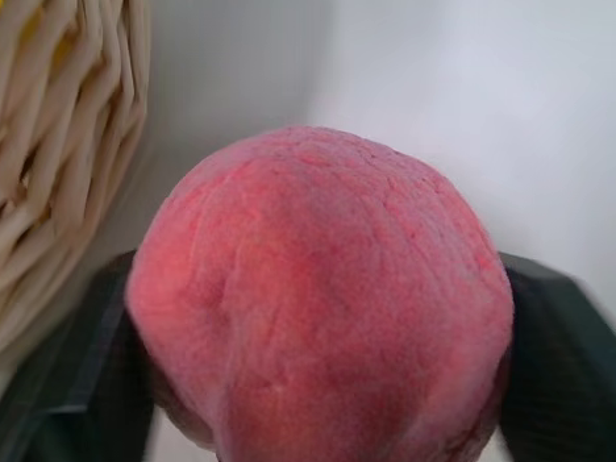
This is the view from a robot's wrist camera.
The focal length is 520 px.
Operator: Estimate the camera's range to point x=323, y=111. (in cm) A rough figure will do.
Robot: ~14 cm
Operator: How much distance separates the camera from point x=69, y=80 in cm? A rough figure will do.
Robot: ~9 cm
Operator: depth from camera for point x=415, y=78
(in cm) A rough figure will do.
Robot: ~15 cm
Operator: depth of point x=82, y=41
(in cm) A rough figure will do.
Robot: ~9 cm
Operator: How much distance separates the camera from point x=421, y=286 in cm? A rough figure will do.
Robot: ~6 cm
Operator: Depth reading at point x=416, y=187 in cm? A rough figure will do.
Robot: ~7 cm
